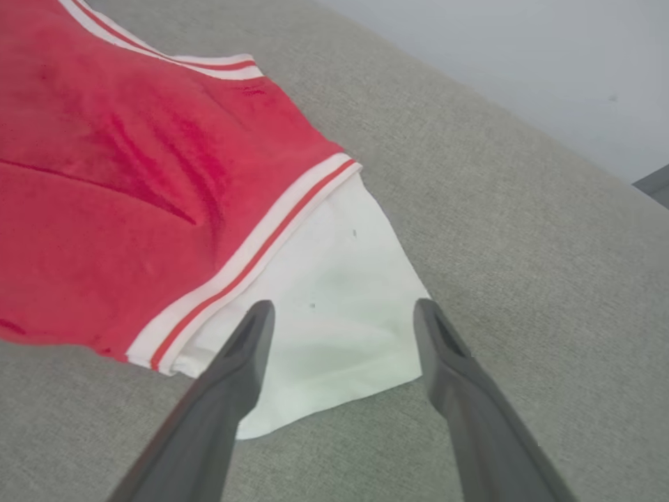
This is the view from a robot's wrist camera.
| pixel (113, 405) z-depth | 18.3 centimeters |
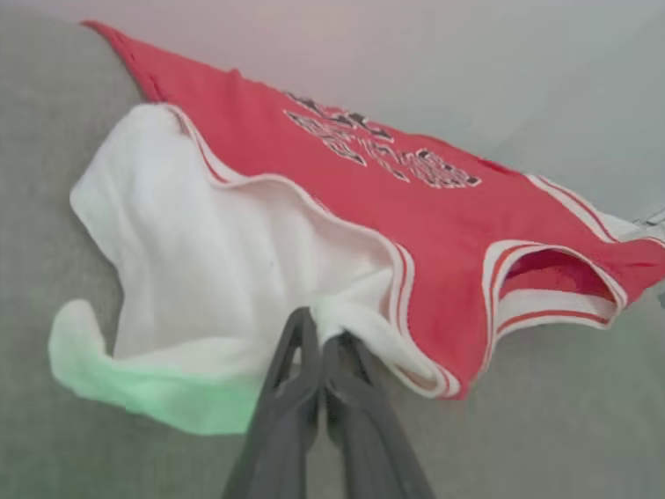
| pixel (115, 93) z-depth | 24.2 centimeters |
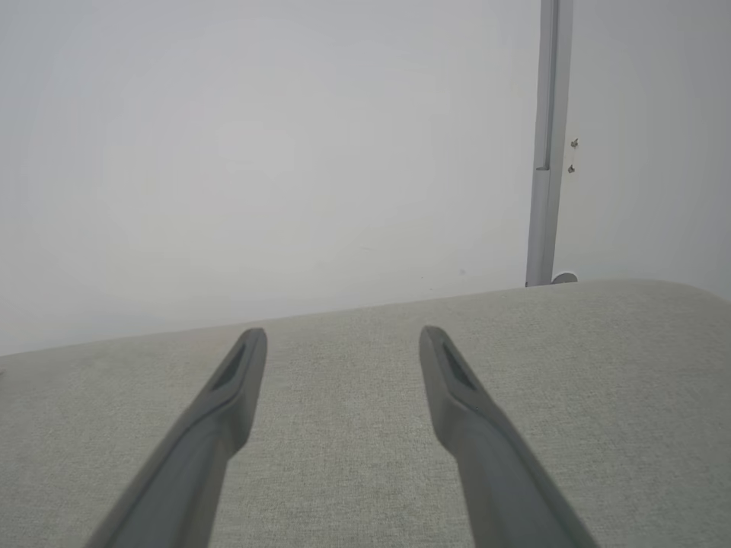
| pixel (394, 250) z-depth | 61.4 centimeters |
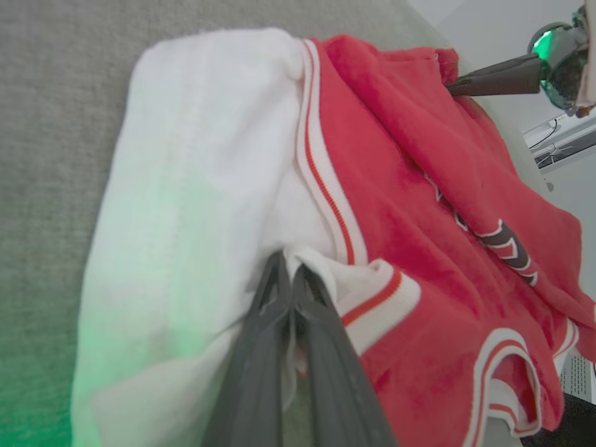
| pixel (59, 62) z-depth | 8.8 centimeters |
